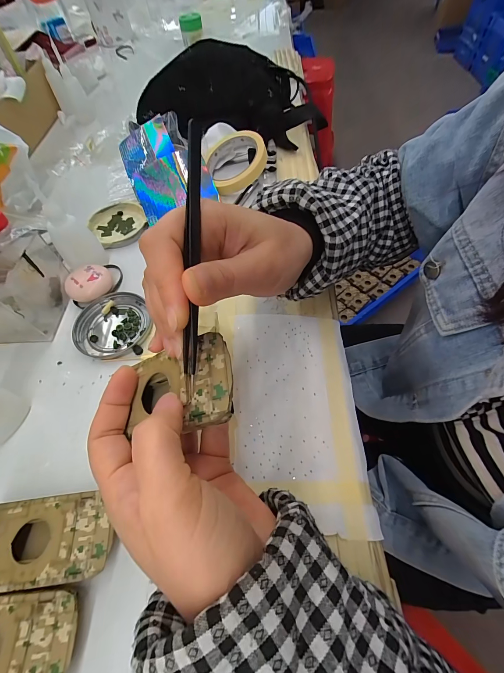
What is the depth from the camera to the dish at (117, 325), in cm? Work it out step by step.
Opposite edges: (72, 327), (153, 326)
Physical size across the view ~ 8.5 cm
Apparent size = sqrt((153 - 72)**2 + (327 - 326)**2) = 81 px
Focal length ~ 280 px
Depth = focal length * physical size / apparent size = 280 * 8.5 / 81 = 29.4 cm
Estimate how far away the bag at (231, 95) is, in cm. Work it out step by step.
Opposite edges: (138, 100), (327, 124)
Physical size across the view ~ 31.5 cm
Apparent size = sqrt((327 - 138)**2 + (124 - 100)**2) = 191 px
Depth = focal length * physical size / apparent size = 280 * 31.5 / 191 = 46.2 cm
